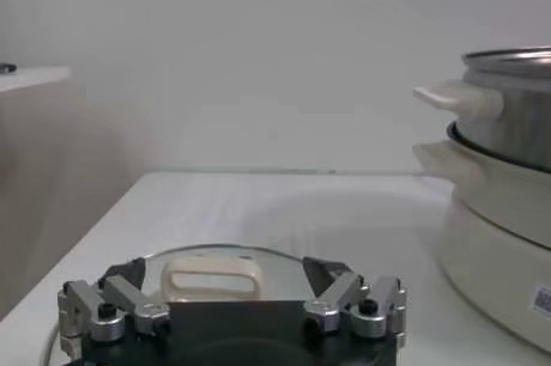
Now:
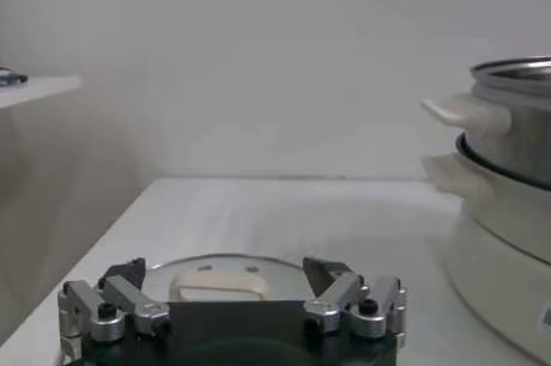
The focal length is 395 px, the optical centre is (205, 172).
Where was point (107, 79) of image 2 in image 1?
[97, 72]
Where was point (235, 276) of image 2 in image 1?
[228, 262]
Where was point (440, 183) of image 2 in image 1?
[432, 169]
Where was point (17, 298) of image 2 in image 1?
[3, 296]
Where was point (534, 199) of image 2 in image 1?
[526, 180]
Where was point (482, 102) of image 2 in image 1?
[474, 86]
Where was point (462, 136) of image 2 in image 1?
[454, 124]
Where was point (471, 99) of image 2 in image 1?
[463, 85]
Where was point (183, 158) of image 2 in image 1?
[174, 152]
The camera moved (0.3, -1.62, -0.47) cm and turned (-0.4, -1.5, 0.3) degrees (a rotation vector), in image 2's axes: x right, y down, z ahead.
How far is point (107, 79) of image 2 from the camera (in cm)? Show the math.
In image 1: (97, 72)
Lens distortion: small
Without the rotation = (97, 72) rotated by (0.4, 1.5, -0.3) degrees = (107, 70)
Disparity in y = 70 - 79 = -9 px, too small to triangulate
Depth ≈ 75.0 cm
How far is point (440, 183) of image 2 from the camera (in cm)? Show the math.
In image 1: (432, 169)
Lens distortion: small
Without the rotation = (432, 169) rotated by (0.4, 1.5, -0.3) degrees = (446, 165)
Disparity in y = 165 - 183 = -18 px
Pixels from centre = 165 - 172 = -7 px
Depth = (focal length × move down - pixels from centre × move ahead) / disparity = (395 × (-1.62) - (-7) × (-0.47)) / (-18) = (-639.9 - 3.29) / (-18) = -643.19 / (-18) = 35.7 cm
